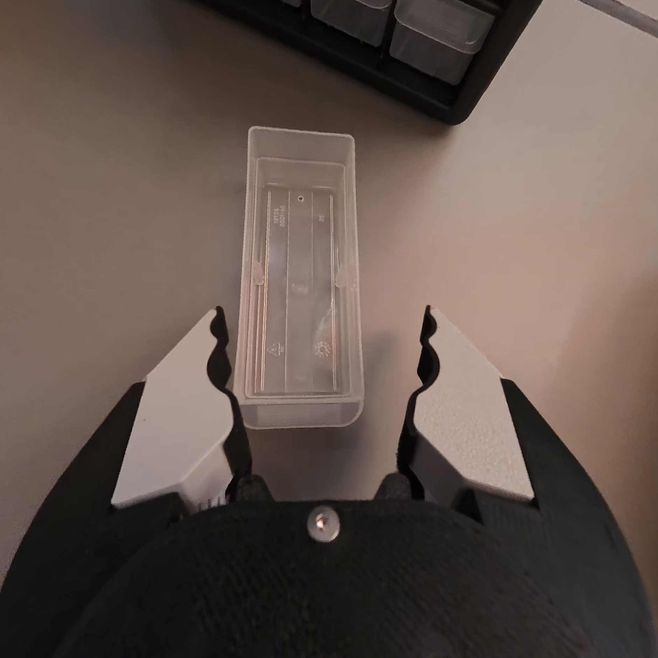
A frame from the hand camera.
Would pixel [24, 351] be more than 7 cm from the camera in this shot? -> Yep
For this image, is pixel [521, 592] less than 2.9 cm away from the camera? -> Nope
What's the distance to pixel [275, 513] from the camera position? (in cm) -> About 5.2 cm
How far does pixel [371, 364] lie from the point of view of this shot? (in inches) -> About 6.6 in
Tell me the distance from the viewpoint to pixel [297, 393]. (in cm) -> About 15.8 cm
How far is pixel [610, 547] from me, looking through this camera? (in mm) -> About 51 mm
